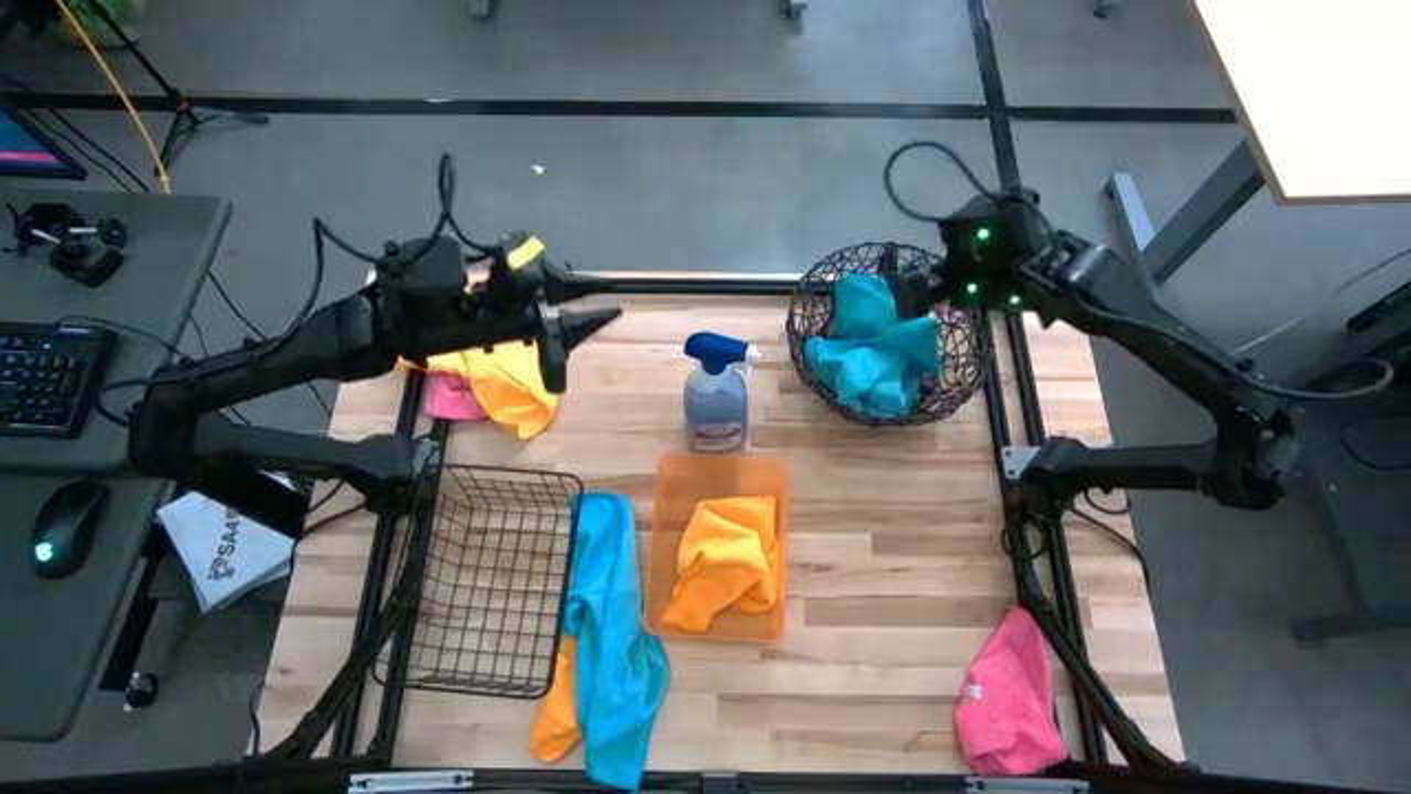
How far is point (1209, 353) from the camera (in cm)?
65.5
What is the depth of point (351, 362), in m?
0.648
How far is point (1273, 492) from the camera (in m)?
0.666
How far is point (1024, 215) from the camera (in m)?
0.686
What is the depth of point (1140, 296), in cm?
67.2
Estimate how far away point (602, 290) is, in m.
0.763
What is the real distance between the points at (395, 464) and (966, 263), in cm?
74.6
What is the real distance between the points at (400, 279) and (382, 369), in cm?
11.1
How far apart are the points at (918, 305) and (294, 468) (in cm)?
75.4
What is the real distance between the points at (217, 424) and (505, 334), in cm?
34.1
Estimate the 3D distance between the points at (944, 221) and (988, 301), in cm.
10.2
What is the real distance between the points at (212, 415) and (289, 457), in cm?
9.1
